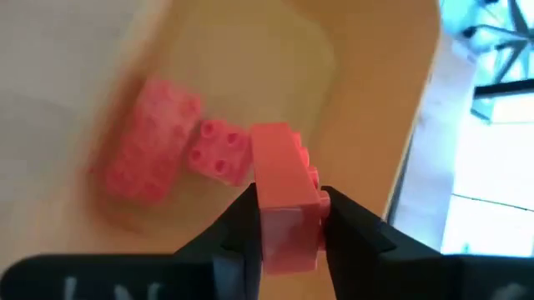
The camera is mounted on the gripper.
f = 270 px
* **the orange block at pixel (279, 158) breadth (centimeters):** 2.2
* **the orange block at pixel (279, 158) camera depth (centimeters):** 10.9
